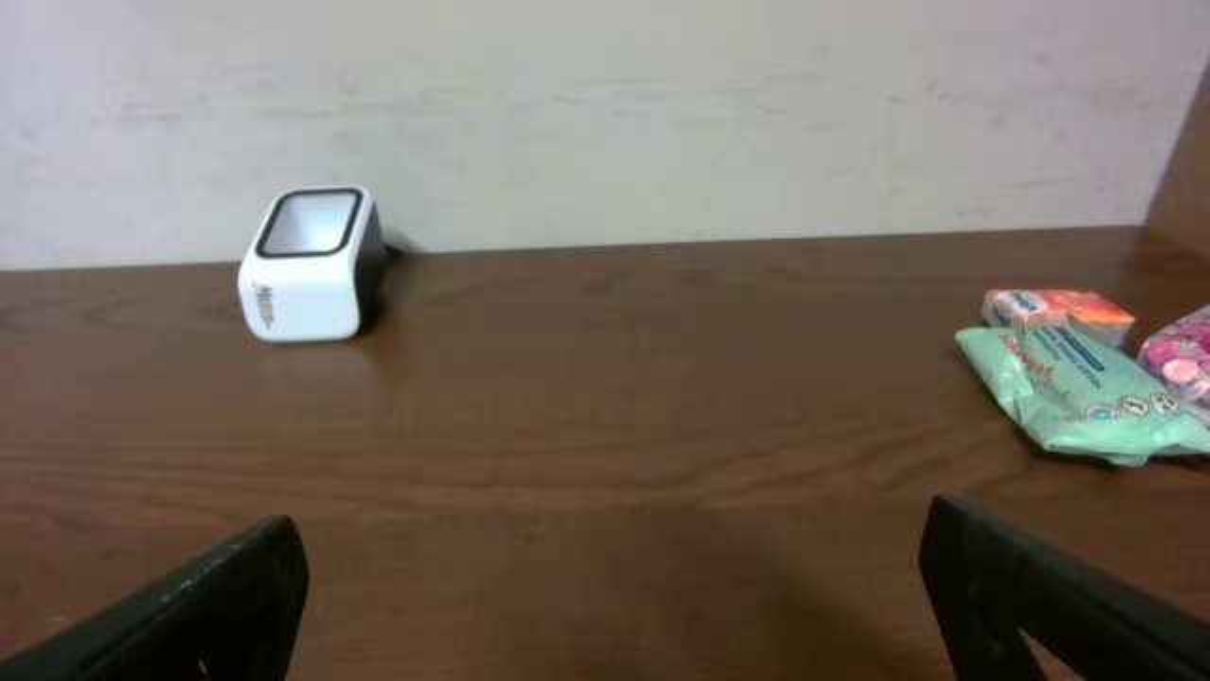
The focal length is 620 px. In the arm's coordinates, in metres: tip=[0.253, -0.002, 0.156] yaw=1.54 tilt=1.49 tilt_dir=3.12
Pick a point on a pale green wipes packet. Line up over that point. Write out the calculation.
Pale green wipes packet: at (1089, 405)
Spot straight below the gripper: below the picture
Offset right in the picture: about 0.251 m
Offset up in the picture: about 0.199 m
Picture right, in the arm's axes = (cos(yaw), sin(yaw)) = (cos(1.54), sin(1.54)) = (0.031, 1.000)
Picture up, in the arm's axes = (-sin(yaw), cos(yaw)) = (-1.000, 0.031)
Move = offset right * picture right + offset up * picture up = 0.251 * (0.031, 1.000) + 0.199 * (-1.000, 0.031) = (-0.191, 0.257) m
Target = tip + move = (0.253, -0.002) + (-0.191, 0.257) = (0.062, 0.255) m
Distance to move = sqrt((-0.191)^2 + 0.257^2) = 0.320 m
Already lined up (within 0.02 m)? 0.320 >= 0.02, so no
